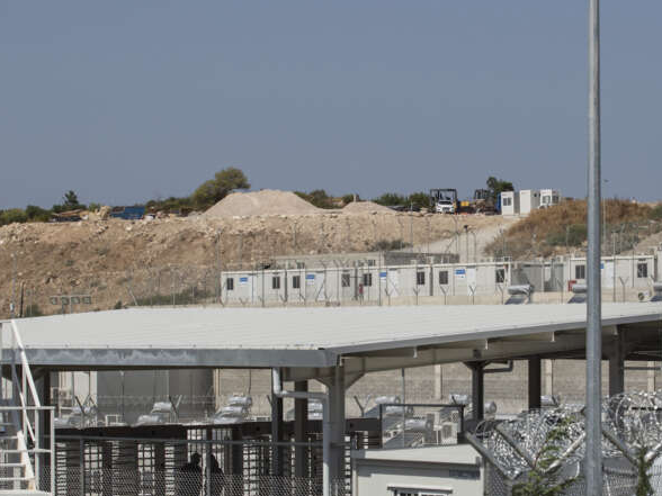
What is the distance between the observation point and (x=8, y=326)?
1120 inches

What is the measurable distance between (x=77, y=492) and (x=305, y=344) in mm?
7254

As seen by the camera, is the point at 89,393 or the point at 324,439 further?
the point at 89,393

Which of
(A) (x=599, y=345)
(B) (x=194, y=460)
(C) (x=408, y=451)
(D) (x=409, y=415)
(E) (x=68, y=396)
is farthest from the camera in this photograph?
(E) (x=68, y=396)

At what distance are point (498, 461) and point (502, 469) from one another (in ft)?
1.52

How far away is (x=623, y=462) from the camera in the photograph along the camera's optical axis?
13.9 m

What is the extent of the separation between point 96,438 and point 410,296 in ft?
133

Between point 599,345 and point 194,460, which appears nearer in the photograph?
point 599,345

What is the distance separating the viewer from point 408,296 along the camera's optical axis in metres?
67.0

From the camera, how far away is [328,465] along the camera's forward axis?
2376 centimetres

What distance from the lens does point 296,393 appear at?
25.5 metres

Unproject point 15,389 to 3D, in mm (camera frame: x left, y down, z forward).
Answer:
(4927, 2227, 24316)

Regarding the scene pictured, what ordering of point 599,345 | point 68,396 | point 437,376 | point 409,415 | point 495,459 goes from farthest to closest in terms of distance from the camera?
1. point 437,376
2. point 68,396
3. point 409,415
4. point 495,459
5. point 599,345

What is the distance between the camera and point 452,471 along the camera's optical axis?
21.5 m

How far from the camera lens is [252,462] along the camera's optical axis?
108 ft

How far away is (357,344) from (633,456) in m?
13.4

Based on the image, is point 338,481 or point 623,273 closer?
point 338,481

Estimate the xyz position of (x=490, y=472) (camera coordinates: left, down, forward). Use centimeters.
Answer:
(-211, 299, 2016)

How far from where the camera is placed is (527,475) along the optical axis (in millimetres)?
12191

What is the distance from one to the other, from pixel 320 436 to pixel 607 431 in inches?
980

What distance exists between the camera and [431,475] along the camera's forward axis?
856 inches

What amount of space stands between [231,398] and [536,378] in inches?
953

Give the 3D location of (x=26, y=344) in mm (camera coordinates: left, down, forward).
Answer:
(5190, 1665, 26589)
